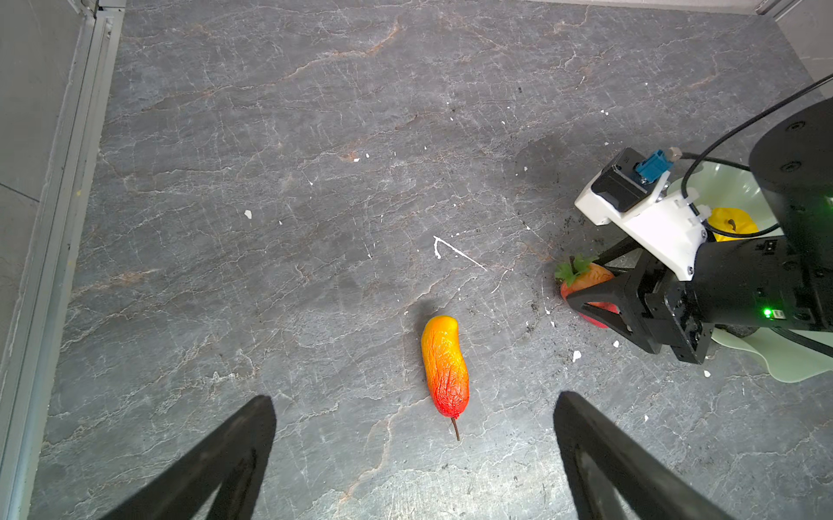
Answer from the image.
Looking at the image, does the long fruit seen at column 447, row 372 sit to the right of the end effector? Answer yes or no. Yes.
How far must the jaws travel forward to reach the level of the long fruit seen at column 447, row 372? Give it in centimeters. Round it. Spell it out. Twelve centimetres.
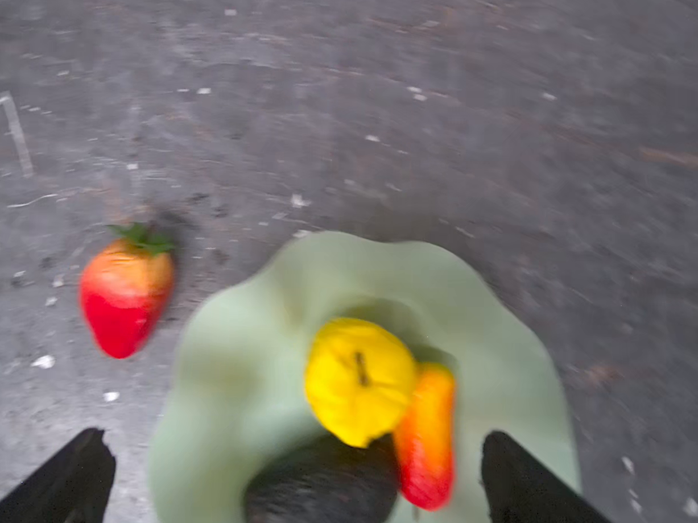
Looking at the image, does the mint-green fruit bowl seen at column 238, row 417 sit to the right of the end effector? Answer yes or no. No.
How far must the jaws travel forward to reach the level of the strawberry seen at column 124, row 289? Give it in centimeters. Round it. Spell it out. Thirteen centimetres.
